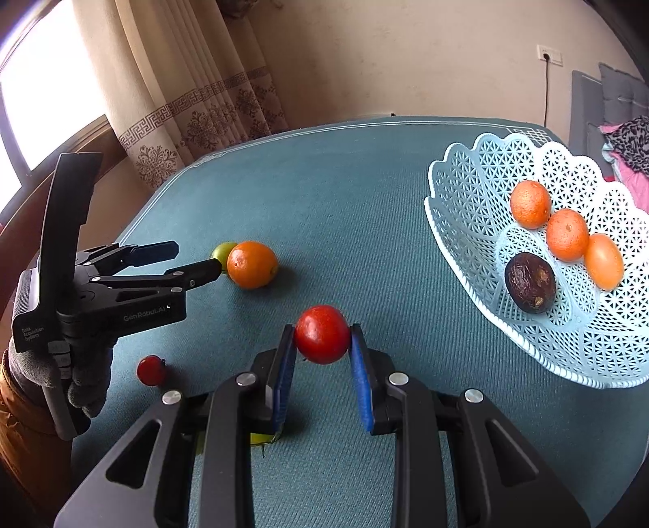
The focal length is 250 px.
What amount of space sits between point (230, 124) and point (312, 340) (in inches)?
37.29

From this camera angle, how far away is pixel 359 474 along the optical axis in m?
0.097

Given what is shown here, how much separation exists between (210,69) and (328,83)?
0.653m

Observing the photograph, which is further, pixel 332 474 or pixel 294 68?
pixel 294 68

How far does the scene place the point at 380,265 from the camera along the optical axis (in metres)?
0.180

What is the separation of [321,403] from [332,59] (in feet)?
4.531

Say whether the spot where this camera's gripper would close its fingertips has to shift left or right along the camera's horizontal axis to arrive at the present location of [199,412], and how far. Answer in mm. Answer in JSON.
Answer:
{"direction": "left", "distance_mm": 40}

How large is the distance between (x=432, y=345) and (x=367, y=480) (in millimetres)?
87

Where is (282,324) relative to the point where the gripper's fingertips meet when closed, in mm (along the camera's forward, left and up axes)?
(41, 29, -3)

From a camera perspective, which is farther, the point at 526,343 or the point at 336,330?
the point at 336,330

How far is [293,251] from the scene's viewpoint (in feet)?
0.701

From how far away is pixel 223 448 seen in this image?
4.6 centimetres

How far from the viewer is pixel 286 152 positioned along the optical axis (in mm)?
369

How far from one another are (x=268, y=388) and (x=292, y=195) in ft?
0.764

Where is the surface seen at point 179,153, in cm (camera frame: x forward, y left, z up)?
(56.6, 40.0, 32.4)

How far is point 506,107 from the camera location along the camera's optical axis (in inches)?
32.52

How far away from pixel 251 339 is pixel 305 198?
0.161 meters

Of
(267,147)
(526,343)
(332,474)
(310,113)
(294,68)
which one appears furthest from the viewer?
(310,113)

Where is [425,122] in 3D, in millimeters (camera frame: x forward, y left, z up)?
(337, -171, 242)

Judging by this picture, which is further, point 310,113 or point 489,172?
point 310,113

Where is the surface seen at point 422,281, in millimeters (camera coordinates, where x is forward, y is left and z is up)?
(162, -69, -9)

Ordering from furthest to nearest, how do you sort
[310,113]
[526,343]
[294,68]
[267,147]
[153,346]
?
[310,113] → [294,68] → [267,147] → [153,346] → [526,343]

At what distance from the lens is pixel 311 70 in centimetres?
99.6

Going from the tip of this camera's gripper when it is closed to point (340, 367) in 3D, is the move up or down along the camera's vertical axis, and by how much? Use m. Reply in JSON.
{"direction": "down", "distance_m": 0.022}

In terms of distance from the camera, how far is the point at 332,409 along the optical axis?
12.5 cm

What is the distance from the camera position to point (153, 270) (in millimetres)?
258

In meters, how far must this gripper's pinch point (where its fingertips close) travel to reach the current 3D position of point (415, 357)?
0.055
